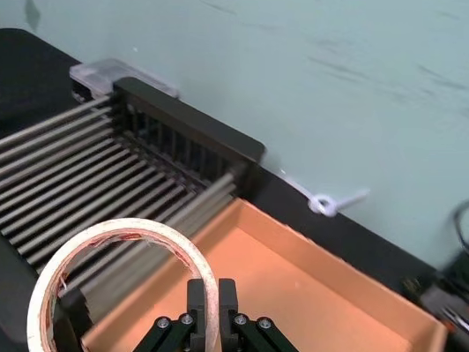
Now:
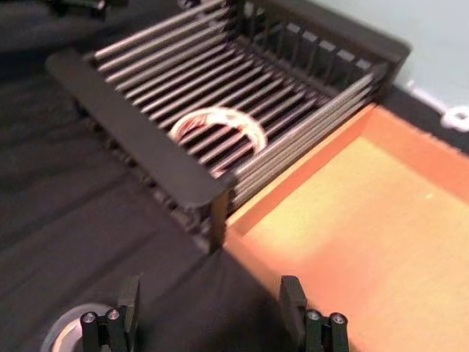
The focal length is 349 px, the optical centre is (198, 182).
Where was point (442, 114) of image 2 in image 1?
[310, 199]
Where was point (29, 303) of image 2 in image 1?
out of view
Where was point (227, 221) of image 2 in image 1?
[82, 341]
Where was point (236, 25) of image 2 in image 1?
[120, 121]
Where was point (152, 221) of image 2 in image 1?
[10, 342]
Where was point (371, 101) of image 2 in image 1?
[238, 196]
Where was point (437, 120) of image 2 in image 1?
[307, 205]
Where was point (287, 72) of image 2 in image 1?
[170, 165]
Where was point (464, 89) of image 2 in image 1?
[322, 178]
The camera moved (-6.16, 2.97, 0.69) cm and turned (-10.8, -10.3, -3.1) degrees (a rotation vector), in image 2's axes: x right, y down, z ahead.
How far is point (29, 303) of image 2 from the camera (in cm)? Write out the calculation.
In image 1: out of view, so can't triangulate
Depth ≈ 26.9 cm
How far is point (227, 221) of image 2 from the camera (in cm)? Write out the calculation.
In image 1: (82, 341)
Lens distortion: small
Without the rotation = (82, 341) rotated by (10.8, 10.3, 3.1) degrees = (148, 258)
Disparity in x = 148 - 227 = -79 px
Pixels from centre = 148 - 198 = -50 px
Depth = (focal length * move right - pixels from centre * move ahead) / disparity = (349 * (-6.16) - (-50) * 0.69) / (-79) = (-2149.84 - (-34.5)) / (-79) = -2115.34 / (-79) = 26.8 cm
